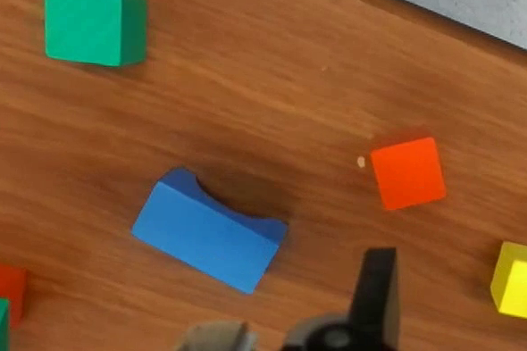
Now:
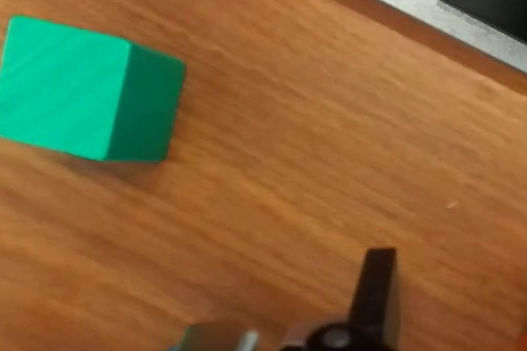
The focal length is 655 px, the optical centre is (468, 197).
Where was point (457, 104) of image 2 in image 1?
[318, 9]
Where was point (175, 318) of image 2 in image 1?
[167, 151]
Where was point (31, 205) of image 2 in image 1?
[66, 96]
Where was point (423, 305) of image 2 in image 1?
[316, 129]
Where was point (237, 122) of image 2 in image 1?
[185, 32]
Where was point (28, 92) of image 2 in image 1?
[63, 30]
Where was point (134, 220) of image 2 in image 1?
[133, 98]
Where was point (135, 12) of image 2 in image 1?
out of view
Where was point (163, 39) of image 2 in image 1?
out of view
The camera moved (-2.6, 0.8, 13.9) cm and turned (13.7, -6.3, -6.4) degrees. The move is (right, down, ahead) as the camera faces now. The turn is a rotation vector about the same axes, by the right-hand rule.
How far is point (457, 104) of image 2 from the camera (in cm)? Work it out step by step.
Match in image 1: (318, 9)
Lens distortion: small
Corrected for the turn = (318, 9) rotated by (-13.7, 6.3, 6.4) degrees = (409, 162)
Parallax in y = 162 - 104 = 58 px
Pixels from centre = 162 - 197 = -35 px
Depth = (focal length * move down - pixels from centre * move ahead) / parallax = (655 * 0.8 - (-35) * 13.9) / 58 = (524 - (-486.5)) / 58 = 1010.5 / 58 = 17.4 cm
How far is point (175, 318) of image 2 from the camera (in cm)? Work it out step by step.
Match in image 1: (167, 151)
Lens distortion: small
Corrected for the turn = (167, 151) rotated by (-13.7, 6.3, 6.4) degrees = (247, 279)
Parallax in x = 247 - 175 = 72 px
Pixels from centre = 247 - 468 = -221 px
Depth = (focal length * move right - pixels from centre * move ahead) / parallax = (655 * (-2.6) - (-221) * 13.9) / 72 = (-1703 - (-3071.9)) / 72 = 1368.9 / 72 = 19.0 cm
